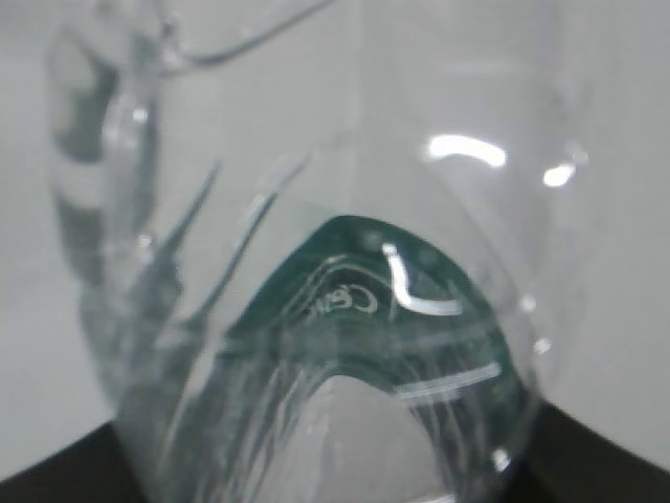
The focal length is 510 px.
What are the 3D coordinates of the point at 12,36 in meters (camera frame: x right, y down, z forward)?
(-0.115, -0.069, 0.183)

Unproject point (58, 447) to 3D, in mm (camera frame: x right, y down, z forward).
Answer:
(-138, 107, 256)

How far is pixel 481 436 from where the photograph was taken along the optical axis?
0.081 m

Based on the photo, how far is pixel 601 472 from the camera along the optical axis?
0.062 meters

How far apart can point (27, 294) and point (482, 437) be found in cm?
20.1

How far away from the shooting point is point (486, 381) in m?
0.091

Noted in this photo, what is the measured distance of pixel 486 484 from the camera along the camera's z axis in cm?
7.8

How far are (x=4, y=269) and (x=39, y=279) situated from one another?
0.020m

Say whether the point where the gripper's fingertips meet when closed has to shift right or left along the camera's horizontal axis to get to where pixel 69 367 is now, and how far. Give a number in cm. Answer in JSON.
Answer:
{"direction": "left", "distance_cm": 12.9}

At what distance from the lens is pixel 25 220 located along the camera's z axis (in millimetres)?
205

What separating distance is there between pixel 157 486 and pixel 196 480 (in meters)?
0.020

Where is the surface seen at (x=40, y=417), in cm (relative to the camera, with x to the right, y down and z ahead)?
(-13.7, 8.5, 23.9)

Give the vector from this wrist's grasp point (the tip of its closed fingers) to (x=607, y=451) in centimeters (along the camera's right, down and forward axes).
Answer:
(3.7, 0.3, -5.3)

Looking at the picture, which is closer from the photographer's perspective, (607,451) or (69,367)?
(607,451)

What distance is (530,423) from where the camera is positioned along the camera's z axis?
0.076m

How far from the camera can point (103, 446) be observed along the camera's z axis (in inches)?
2.79

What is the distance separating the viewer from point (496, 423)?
0.252 ft

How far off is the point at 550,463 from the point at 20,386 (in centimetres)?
22.9

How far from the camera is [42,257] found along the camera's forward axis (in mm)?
218

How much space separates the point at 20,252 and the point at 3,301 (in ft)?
0.065
